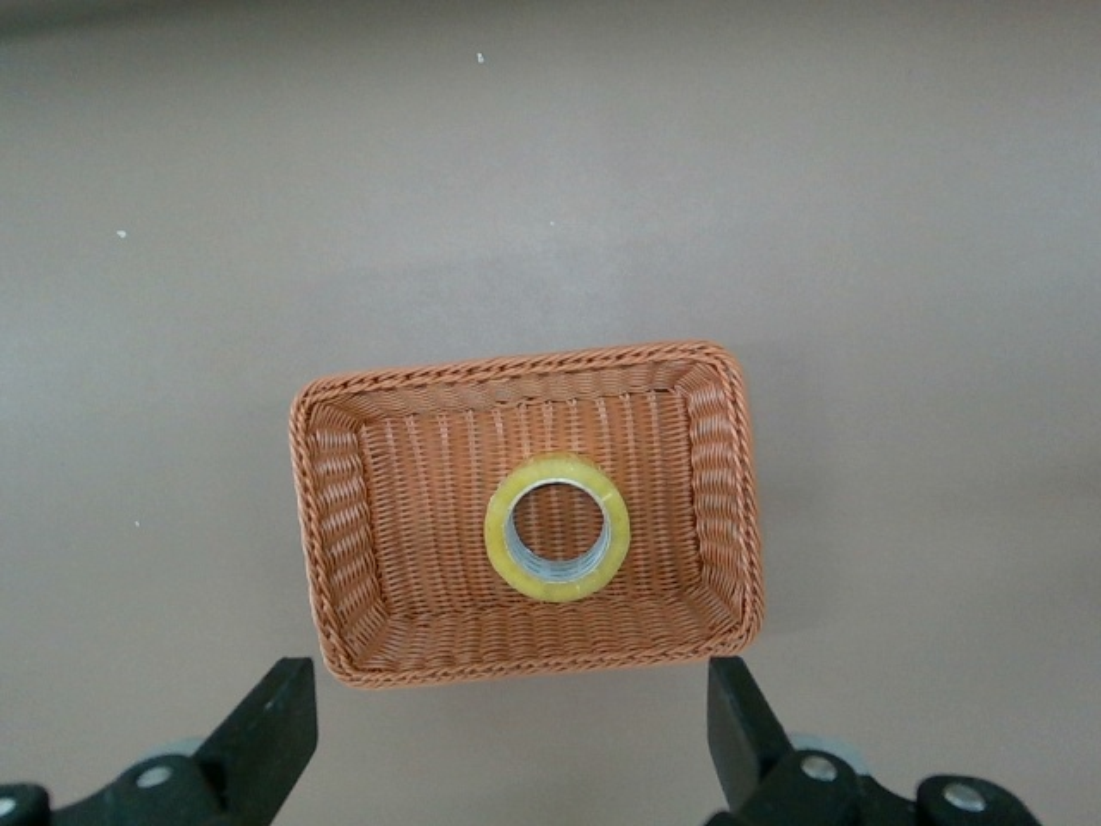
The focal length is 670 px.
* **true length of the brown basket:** 0.343 m
